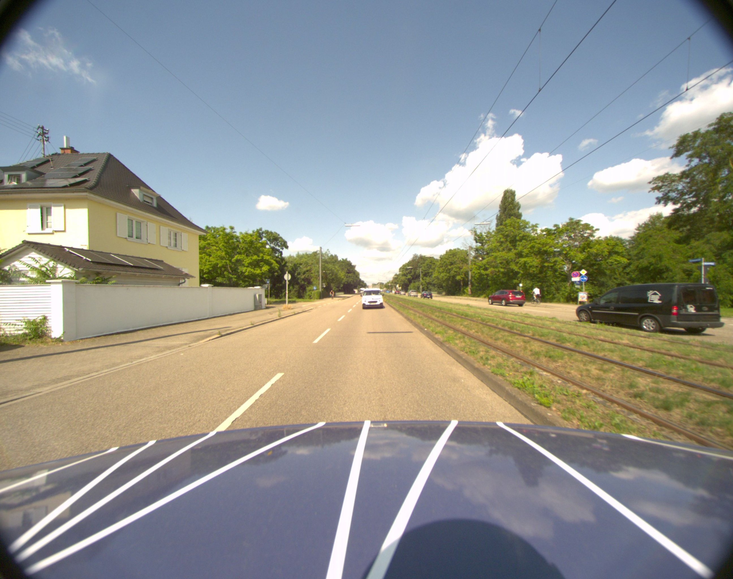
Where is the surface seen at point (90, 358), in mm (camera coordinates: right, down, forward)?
(-7538, 1783, 7002)

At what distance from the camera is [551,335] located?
302 inches

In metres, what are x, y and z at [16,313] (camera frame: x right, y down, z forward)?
(-11.50, 0.67, 8.43)

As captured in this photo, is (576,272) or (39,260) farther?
(576,272)

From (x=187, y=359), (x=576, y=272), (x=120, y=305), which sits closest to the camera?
(x=187, y=359)

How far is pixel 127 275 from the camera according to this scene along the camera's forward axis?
11050 millimetres

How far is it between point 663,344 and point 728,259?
25.6 m

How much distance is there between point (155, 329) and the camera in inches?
461

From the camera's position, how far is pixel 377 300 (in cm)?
2231

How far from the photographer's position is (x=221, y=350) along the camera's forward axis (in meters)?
7.87

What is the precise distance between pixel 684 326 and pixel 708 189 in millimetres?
26549

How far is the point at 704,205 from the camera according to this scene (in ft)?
75.7

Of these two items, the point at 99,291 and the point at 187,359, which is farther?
the point at 99,291

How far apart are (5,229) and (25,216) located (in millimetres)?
1340

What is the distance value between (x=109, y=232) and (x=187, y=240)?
6.34 metres

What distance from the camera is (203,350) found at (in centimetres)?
798

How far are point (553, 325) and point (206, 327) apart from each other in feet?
49.5

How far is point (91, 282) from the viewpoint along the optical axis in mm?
10047

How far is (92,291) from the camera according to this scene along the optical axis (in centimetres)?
922

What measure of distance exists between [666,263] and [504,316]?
21.8 metres

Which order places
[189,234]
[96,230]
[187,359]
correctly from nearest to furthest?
[187,359], [96,230], [189,234]

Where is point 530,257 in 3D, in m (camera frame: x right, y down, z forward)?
(18.61, -3.98, 29.55)

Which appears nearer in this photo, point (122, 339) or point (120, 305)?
point (122, 339)
